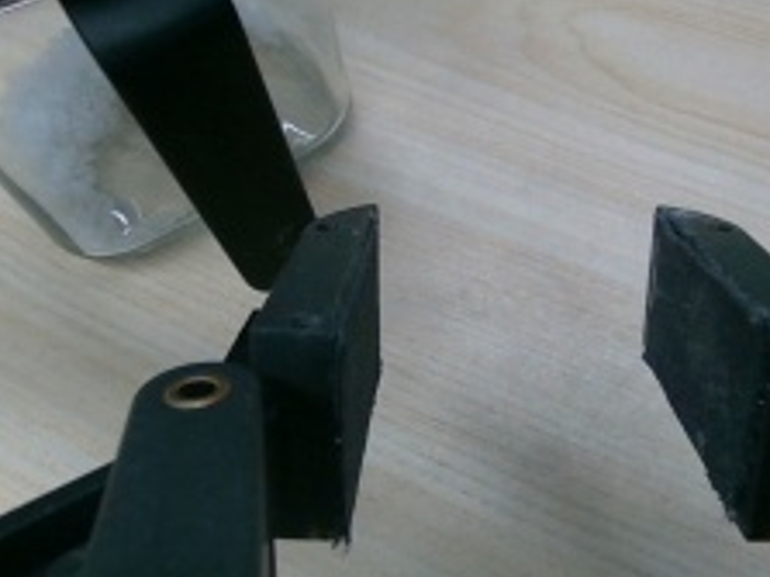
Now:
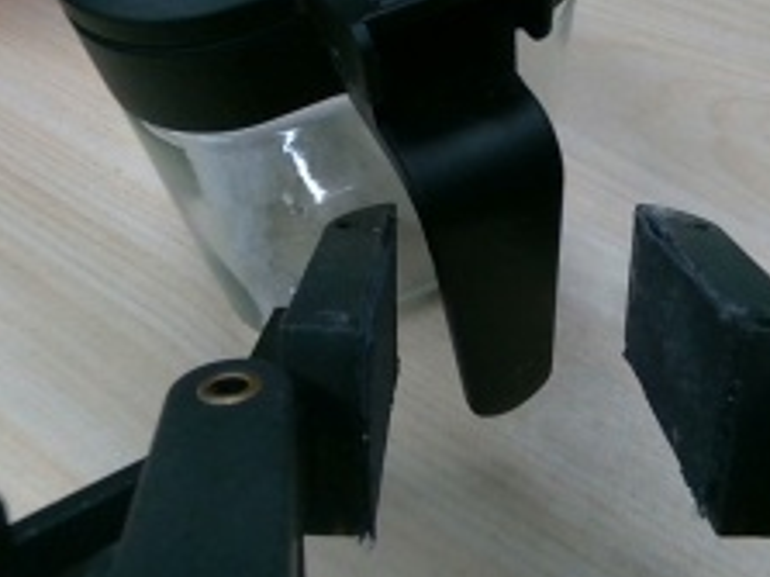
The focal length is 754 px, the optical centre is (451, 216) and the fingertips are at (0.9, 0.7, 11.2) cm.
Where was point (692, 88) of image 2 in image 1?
out of view
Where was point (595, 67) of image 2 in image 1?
out of view
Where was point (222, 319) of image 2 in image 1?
[48, 252]
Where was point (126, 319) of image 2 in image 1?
out of view
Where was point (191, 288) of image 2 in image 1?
[17, 228]
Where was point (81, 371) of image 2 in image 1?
out of view
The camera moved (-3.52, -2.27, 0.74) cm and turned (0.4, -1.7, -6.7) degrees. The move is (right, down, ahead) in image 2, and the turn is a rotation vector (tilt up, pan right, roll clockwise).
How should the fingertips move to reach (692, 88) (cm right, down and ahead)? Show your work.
In image 1: out of view, so can't triangulate
Depth by eye ≈ 19.3 cm
Right of the camera = (x − centre x) × depth ÷ focal length = (692 − 451) × 19.3 ÷ 754 = 6.2 cm
Down from the camera = (y − centre y) × depth ÷ focal length = (88 − 216) × 19.3 ÷ 754 = -3.3 cm
Offset = (right, down, depth) − fingertips = (6.2, -3.3, 19.3) − (0.9, 0.7, 11.2) = (5.3, -4.0, 8.1) cm
Is that point where the fingertips would close? no
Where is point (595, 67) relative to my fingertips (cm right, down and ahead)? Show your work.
In image 1: out of view, so can't triangulate
Depth by eye ≈ 19.7 cm
Right of the camera = (x − centre x) × depth ÷ focal length = (595 − 451) × 19.7 ÷ 754 = 3.8 cm
Down from the camera = (y − centre y) × depth ÷ focal length = (67 − 216) × 19.7 ÷ 754 = -3.9 cm
Offset = (right, down, depth) − fingertips = (3.8, -3.9, 19.7) − (0.9, 0.7, 11.2) = (2.9, -4.6, 8.5) cm
Is that point where the fingertips would close? no
